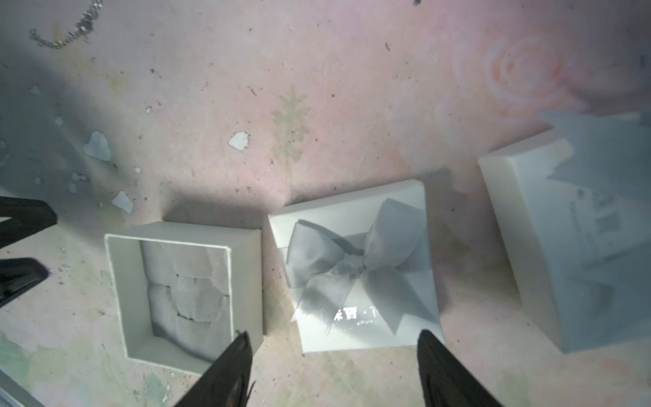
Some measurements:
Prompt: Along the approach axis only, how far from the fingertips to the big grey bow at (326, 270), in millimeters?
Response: It's 21 mm.

